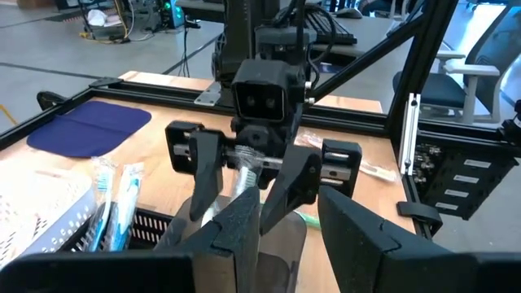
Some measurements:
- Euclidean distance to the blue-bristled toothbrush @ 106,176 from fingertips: 29.9 centimetres.
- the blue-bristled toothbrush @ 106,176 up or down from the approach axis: Down.
